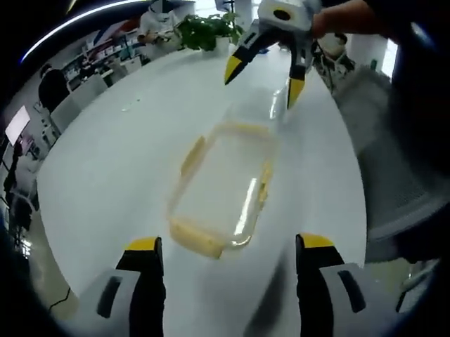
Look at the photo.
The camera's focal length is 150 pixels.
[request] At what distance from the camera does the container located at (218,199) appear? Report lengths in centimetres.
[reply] Estimated at 18.1 cm.
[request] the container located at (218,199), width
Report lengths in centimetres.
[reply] roughly 12.0 cm
